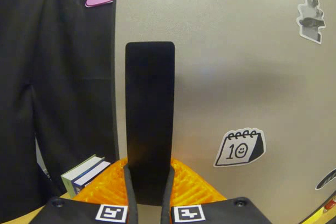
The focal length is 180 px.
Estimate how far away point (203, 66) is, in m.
0.148
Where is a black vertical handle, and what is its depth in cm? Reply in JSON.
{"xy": [149, 101], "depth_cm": 11.4}
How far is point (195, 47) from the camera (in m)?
0.149
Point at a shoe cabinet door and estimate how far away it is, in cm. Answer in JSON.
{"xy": [247, 62], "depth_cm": 13.8}
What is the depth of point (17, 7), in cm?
66.7
